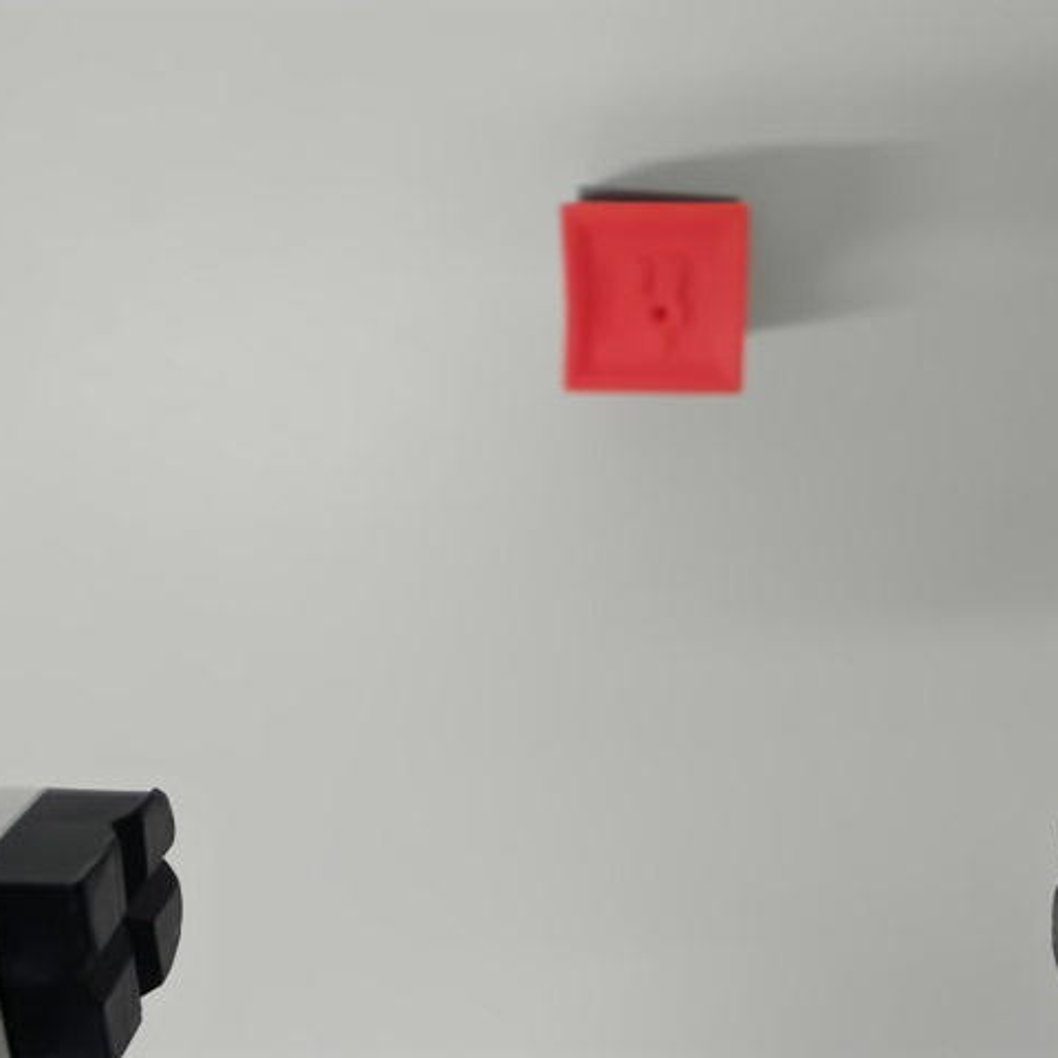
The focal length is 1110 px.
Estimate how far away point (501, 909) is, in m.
0.504
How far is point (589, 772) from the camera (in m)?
0.486
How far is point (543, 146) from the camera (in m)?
0.416
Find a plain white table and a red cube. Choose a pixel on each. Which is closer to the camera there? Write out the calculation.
Plain white table: pixel (316, 552), depth ≈ 46.0 cm
Red cube: pixel (655, 294), depth ≈ 32.9 cm
Comparison: 32.9 < 46.0
Closer: red cube
